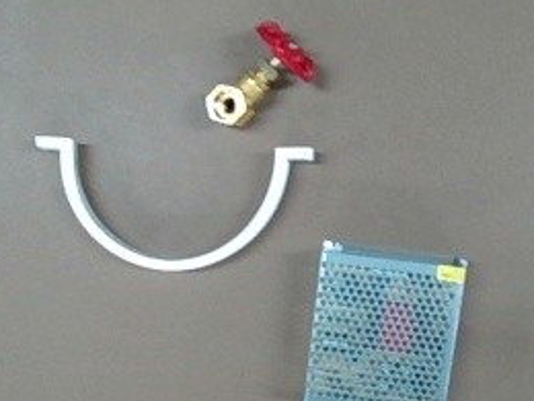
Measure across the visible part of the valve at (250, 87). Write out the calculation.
True size ~ 7.5 cm
Edges: (217, 121), (295, 43)
Apparent size = sqrt((295 - 217)**2 + (121 - 43)**2) = 110 px
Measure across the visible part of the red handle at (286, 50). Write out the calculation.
True size ~ 4.9 cm
Edges: (260, 24), (313, 77)
Apparent size = sqrt((313 - 260)**2 + (77 - 24)**2) = 75 px
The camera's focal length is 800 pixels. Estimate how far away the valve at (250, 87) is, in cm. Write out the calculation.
Distance from the camera = focal length * true size / apparent size = 800 * 7.5 / 110 = 54.5 cm
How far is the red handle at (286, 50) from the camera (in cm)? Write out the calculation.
Distance from the camera = focal length * true size / apparent size = 800 * 4.9 / 75 = 52.3 cm
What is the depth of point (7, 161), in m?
0.593
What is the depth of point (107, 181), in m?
0.591
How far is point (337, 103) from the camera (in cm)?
57.5
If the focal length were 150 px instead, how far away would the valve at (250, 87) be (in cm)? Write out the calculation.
Distance from the camera = focal length * true size / apparent size = 150 * 7.5 / 110 = 10.2 cm
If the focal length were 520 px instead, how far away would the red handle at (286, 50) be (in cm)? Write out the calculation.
Distance from the camera = focal length * true size / apparent size = 520 * 4.9 / 75 = 34.0 cm
